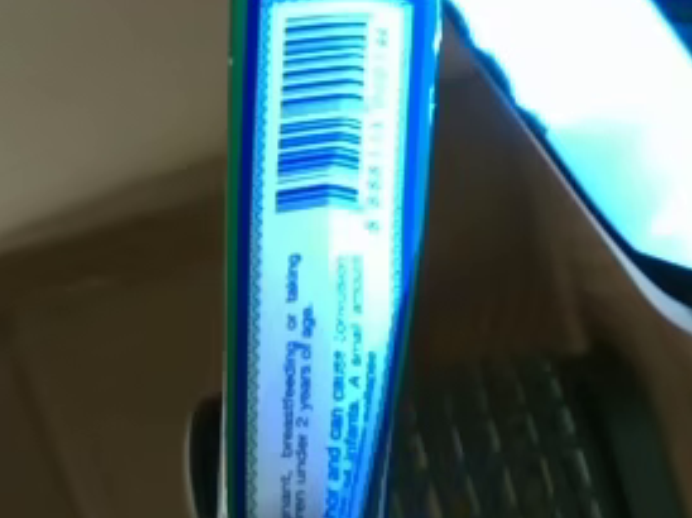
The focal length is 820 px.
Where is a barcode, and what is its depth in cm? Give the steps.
Position in the image: (322, 56)
Opposite edges: (317, 207), (326, 13)
Size in pixels = sqrt((326 - 317)^2 + (207 - 13)^2) = 194 px
Actual size ≈ 1.7 cm
Distance = focal length * actual size / size in pixels = 820 * 1.7 / 194 = 7.2 cm
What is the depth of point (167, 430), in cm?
95.8
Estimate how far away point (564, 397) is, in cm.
50.1
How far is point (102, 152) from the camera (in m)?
0.664
